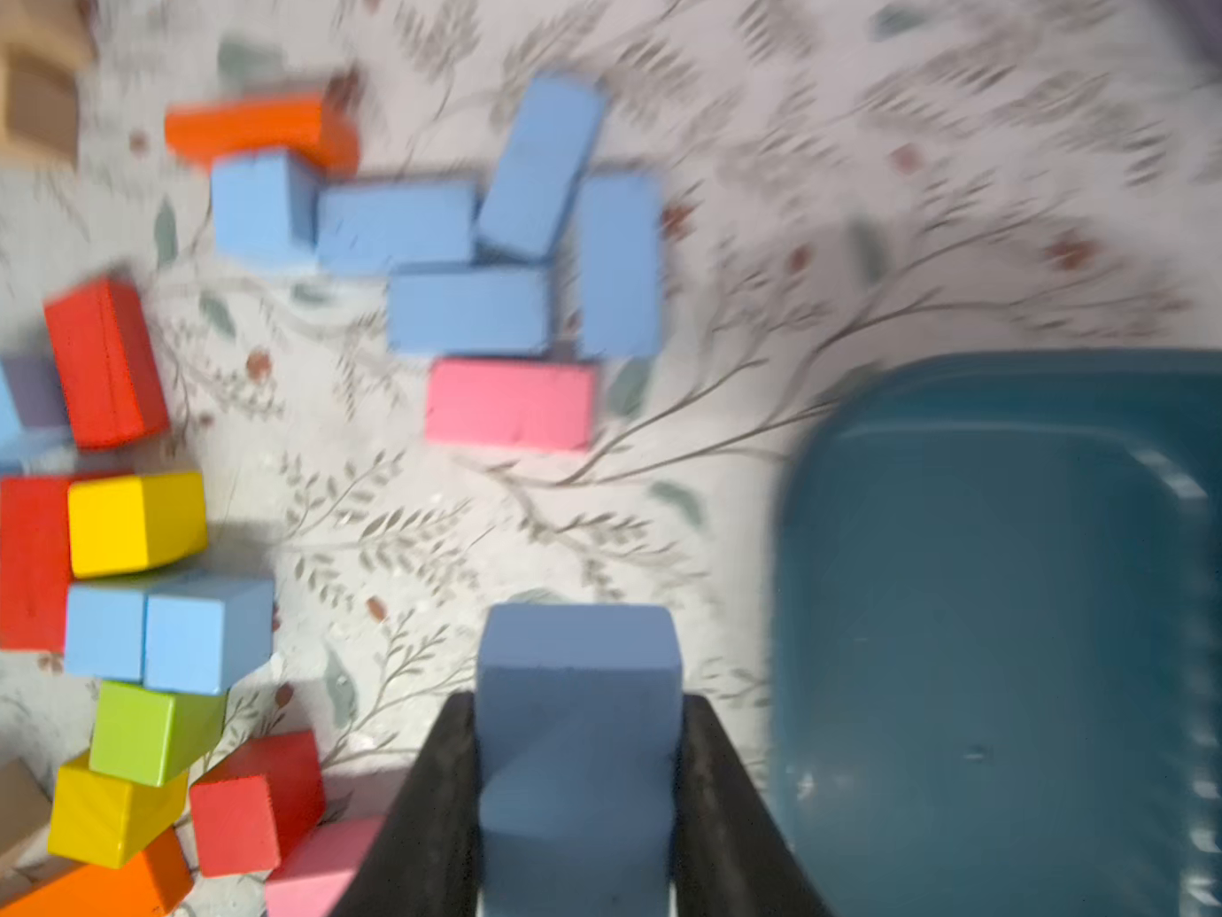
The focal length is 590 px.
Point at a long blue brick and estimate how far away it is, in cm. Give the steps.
Position in the image: (558, 121)
Edges: (507, 256), (574, 78)
Apparent span = sqrt((574 - 507)**2 + (256 - 78)**2) = 190 px
True span ~ 6.7 cm
Distance from the camera = focal length * true span / apparent span = 590 * 6.7 / 190 = 20.8 cm
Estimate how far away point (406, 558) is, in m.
0.23
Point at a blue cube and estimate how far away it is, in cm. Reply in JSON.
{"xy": [209, 616], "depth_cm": 20.7}
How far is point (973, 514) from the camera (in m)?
0.20
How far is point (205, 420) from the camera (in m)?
0.24
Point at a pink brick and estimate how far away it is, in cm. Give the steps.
Position in the image: (498, 401)
Edges: (428, 398), (592, 409)
Apparent span = sqrt((592 - 428)**2 + (409 - 398)**2) = 164 px
True span ~ 6.1 cm
Distance from the camera = focal length * true span / apparent span = 590 * 6.1 / 164 = 21.9 cm
